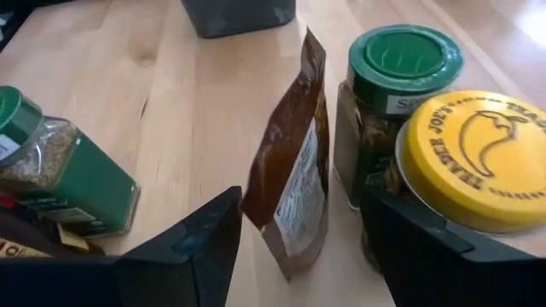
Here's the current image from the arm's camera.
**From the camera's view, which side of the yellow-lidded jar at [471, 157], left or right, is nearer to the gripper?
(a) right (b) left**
b

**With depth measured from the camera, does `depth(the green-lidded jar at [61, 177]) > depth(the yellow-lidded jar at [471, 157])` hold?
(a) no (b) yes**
b

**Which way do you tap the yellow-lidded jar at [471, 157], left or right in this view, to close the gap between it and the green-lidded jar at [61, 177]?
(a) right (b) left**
b

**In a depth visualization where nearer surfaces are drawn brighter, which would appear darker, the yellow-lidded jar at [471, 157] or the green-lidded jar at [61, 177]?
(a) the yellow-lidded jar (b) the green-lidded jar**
b

